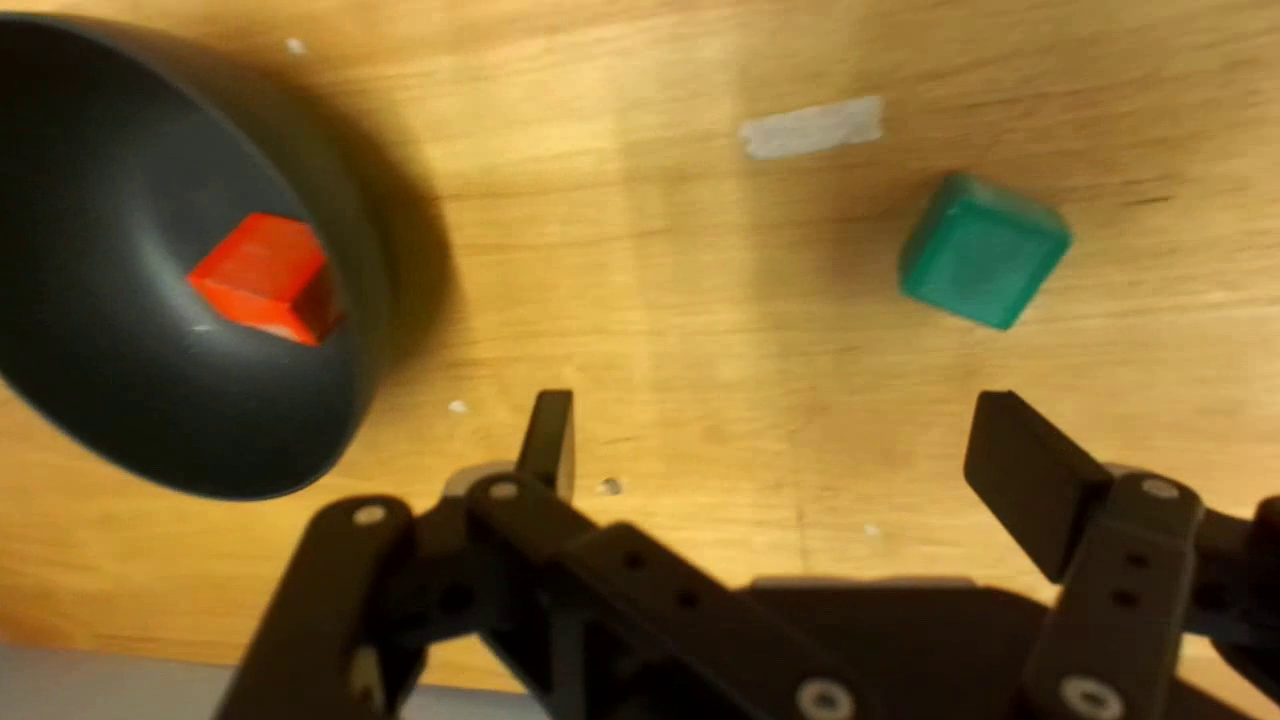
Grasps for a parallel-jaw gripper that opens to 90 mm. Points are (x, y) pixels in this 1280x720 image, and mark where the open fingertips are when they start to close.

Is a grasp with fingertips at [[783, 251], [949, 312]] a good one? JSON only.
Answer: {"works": false, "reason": "finger_hits_object"}

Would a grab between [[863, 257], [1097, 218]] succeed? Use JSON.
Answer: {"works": true}

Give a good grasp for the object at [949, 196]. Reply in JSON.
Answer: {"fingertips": [[887, 205], [1063, 274]]}

